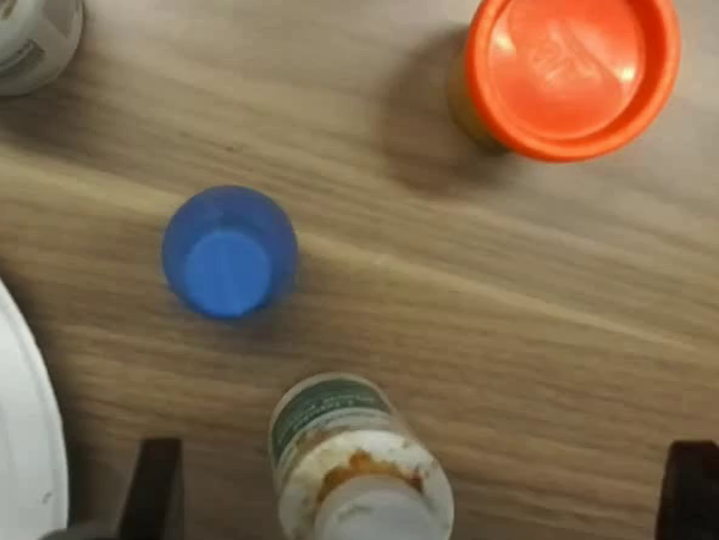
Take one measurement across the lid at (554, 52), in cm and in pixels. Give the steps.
Actual size ≈ 5.1 cm
Endpoints: (465, 52), (679, 52)
Size in pixels = 679 - 465 = 214 px
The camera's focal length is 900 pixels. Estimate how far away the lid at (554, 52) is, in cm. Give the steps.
Depth = focal length * actual size / size in pixels = 900 * 5.1 / 214 = 21.4 cm
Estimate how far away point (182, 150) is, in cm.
27.1
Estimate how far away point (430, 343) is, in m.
0.282
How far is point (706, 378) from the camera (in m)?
0.286
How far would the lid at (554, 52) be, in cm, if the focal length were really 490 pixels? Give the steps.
Depth = focal length * actual size / size in pixels = 490 * 5.1 / 214 = 11.7 cm
